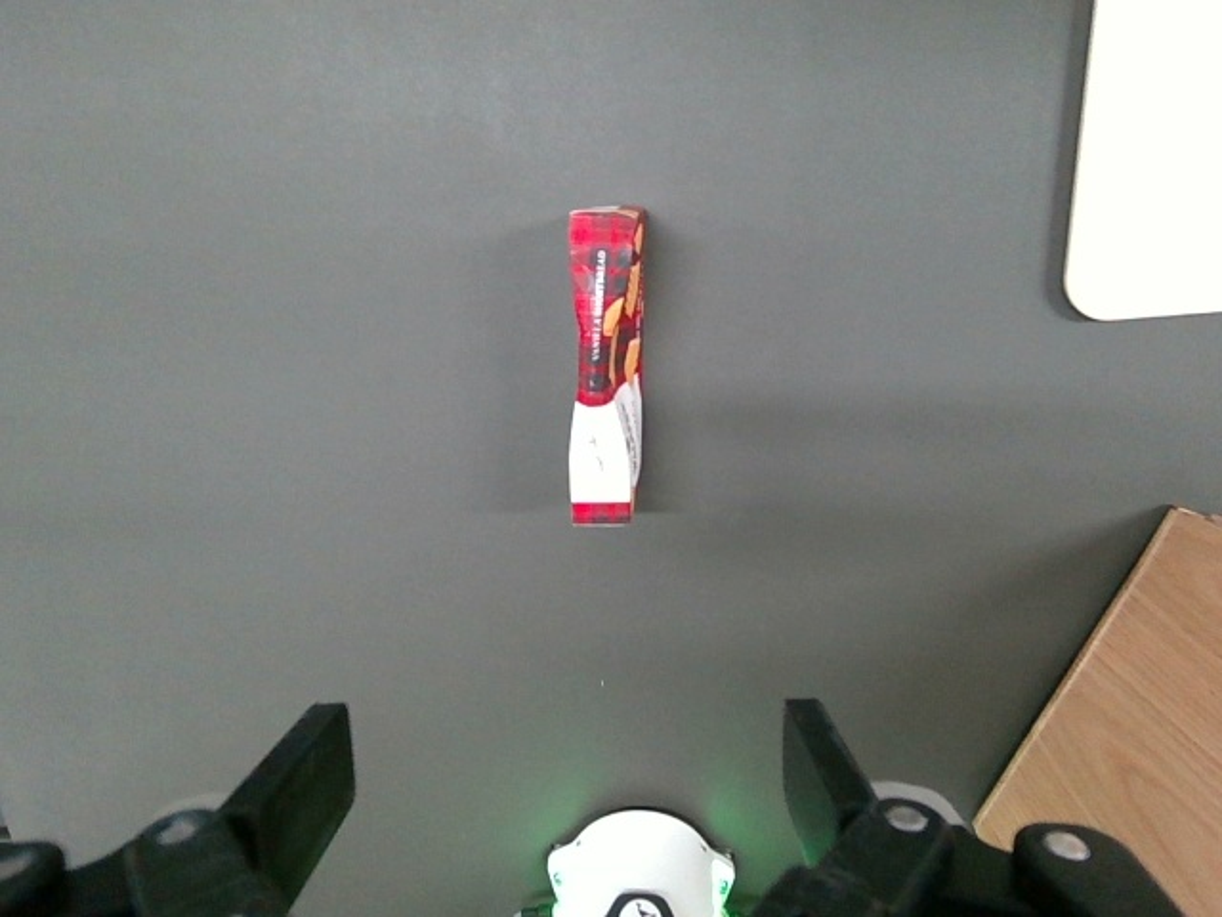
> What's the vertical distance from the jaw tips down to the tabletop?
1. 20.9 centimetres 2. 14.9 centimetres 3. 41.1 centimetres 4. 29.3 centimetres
3
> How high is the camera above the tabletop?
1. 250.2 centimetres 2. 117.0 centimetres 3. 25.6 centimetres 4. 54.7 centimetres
4
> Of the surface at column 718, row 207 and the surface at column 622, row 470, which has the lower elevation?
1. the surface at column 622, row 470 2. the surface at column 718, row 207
2
